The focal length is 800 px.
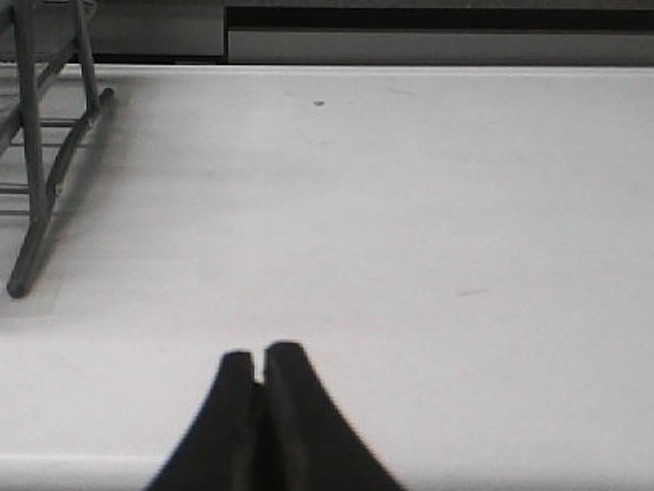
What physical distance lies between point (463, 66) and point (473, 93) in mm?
57

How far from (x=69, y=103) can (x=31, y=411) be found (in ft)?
1.084

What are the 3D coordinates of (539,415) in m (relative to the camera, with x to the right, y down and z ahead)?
(0.095, 0.076, 0.376)

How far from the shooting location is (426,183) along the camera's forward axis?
1.830 feet

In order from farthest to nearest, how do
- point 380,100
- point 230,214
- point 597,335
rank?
point 380,100
point 230,214
point 597,335

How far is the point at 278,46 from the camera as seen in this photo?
72.4 centimetres

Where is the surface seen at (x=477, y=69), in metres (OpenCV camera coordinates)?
(0.138, -0.163, 0.741)

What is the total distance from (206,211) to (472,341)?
0.630 feet

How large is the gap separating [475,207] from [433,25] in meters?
0.264

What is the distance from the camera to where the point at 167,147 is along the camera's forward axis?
0.585 metres

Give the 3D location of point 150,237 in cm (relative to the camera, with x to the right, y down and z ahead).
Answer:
(-10.8, -0.5, 48.2)

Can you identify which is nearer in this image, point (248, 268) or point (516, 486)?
point (516, 486)

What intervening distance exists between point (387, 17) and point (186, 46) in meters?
0.185

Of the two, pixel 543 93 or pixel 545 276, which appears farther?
pixel 543 93

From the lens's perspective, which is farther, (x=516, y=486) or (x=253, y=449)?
(x=516, y=486)

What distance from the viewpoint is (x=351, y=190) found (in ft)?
1.785

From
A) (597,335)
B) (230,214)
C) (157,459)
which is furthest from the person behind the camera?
(230,214)

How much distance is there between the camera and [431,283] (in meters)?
0.457

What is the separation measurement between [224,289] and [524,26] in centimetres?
43.5

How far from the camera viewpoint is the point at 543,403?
0.382m

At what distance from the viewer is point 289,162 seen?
575 mm

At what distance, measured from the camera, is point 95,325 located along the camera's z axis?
410mm

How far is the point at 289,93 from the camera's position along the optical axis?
68.2cm
